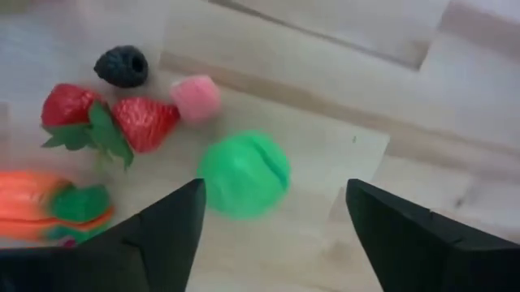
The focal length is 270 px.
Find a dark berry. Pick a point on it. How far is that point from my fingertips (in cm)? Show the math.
Where the fingertips would meet: pixel (284, 192), depth ≈ 10.9 cm
Dark berry: pixel (122, 66), depth ≈ 14.1 cm
Ahead = object depth − fingertip depth = 14.1 − 10.9 = 3.2 cm
Right of the fingertips ≈ -8.3 cm
Down from the fingertips ≈ -6.2 cm
Total distance = √(ahead² + right² + down²) = √(3.2² + (-8.3)² + (-6.2)²) = 10.8 cm
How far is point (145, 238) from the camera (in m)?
0.060
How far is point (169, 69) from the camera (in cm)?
16.4
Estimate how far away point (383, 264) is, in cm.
8.4
